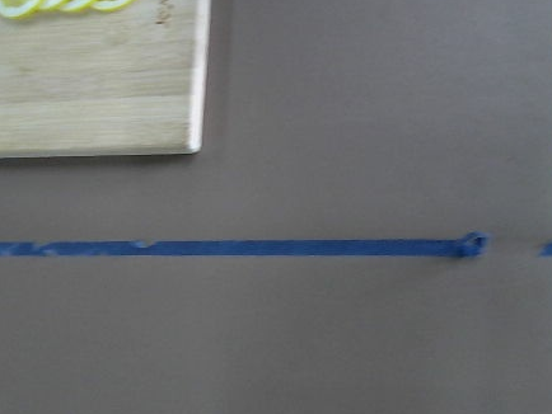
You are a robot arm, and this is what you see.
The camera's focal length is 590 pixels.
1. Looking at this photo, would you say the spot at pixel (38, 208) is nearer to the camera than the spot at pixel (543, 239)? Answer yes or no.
no
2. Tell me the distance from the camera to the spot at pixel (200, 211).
391mm
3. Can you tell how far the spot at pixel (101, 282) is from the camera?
399mm
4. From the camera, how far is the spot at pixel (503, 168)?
354mm
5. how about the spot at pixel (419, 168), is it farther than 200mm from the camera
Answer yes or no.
yes
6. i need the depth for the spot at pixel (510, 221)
350mm
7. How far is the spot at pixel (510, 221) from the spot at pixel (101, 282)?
265mm
